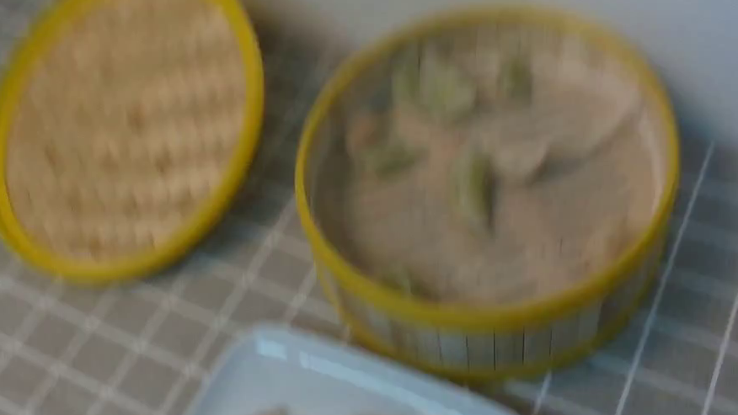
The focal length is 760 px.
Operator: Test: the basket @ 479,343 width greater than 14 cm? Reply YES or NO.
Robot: YES
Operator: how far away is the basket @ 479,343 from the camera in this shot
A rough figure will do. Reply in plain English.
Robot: The camera is separated from the basket @ 479,343 by 19 in.
